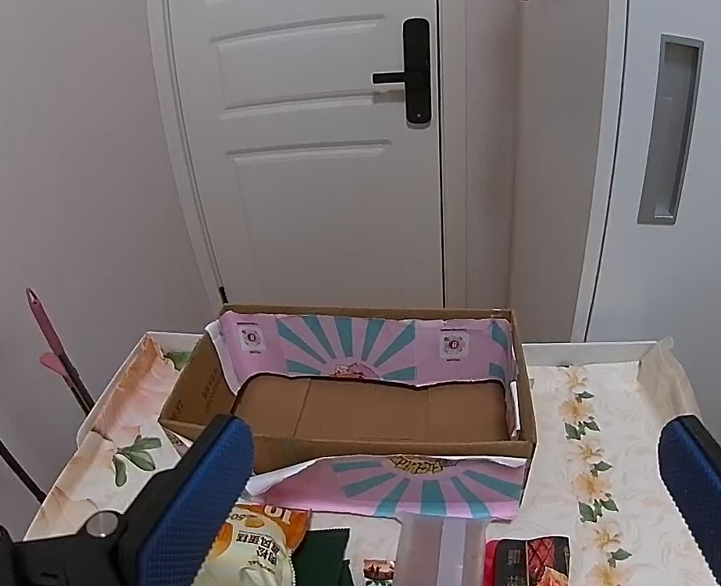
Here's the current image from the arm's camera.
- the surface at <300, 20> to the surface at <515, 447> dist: 1141 millimetres
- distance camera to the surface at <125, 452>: 486 millimetres
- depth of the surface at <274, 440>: 361 millimetres
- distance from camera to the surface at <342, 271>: 1487 millimetres
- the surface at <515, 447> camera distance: 322 millimetres
